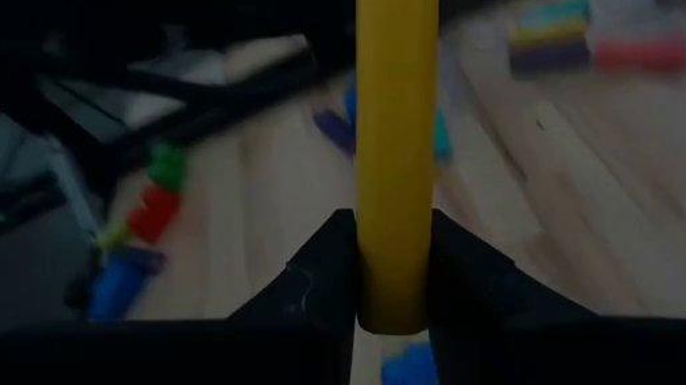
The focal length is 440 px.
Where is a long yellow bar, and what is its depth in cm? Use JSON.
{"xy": [398, 112], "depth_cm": 8.1}
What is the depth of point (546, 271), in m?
0.338
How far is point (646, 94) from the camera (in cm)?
40.0
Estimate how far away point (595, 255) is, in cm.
33.2
